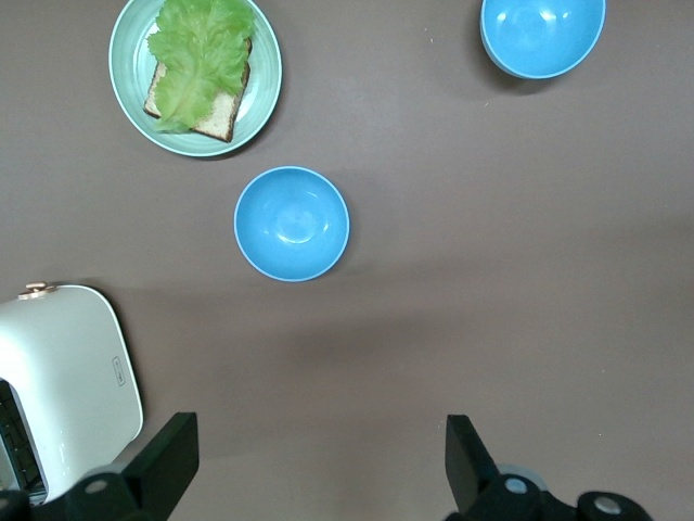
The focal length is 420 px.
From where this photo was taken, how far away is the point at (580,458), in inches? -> 23.3 inches.
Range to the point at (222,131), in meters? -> 0.508 meters.
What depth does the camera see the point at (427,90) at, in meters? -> 0.510 meters.
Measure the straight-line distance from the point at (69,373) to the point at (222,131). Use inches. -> 12.7 inches.
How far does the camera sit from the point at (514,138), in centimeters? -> 51.8 centimeters.
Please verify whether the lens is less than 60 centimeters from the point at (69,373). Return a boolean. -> True
